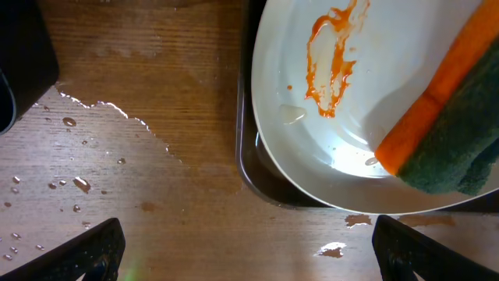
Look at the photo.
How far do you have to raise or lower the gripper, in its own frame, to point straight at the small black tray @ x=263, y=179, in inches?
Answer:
down 1.0
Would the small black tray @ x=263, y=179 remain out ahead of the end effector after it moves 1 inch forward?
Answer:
Yes.
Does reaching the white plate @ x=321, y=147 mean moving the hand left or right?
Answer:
right
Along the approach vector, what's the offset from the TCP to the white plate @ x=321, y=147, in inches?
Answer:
2.9
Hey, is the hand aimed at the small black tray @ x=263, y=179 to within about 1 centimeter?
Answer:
No.
